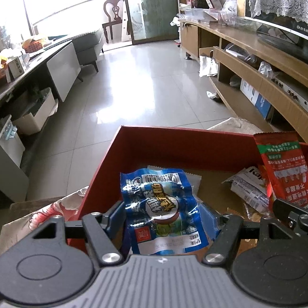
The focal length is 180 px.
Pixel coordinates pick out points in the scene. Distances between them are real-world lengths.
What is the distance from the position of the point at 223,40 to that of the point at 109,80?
894mm

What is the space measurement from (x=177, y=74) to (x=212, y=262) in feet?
4.11

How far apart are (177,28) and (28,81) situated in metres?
2.20

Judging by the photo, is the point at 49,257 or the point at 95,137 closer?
the point at 49,257

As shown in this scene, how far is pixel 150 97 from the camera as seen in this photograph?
954 millimetres

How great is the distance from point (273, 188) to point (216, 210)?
9.3cm

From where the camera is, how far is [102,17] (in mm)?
2431

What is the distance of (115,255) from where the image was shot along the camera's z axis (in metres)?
0.06

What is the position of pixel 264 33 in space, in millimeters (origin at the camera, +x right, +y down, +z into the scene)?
(561, -647, 629)

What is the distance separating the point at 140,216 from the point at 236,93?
71.3cm

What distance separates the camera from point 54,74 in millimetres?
773

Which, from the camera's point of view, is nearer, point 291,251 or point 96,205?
point 291,251

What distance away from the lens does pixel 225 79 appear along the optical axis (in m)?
0.73

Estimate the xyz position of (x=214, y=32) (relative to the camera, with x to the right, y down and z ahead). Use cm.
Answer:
(24.3, -51.3, 57.9)

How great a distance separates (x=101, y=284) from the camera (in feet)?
0.14

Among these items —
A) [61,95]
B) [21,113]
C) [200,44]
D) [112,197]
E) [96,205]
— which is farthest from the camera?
[200,44]

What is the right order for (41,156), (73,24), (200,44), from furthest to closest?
(73,24), (200,44), (41,156)

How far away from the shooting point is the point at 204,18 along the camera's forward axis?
0.79 meters

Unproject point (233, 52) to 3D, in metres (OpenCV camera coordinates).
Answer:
(0.293, -0.391, 0.542)

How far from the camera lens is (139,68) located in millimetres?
1322

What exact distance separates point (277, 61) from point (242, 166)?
0.972 feet

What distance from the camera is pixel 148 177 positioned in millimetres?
153

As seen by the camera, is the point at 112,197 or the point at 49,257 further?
the point at 112,197
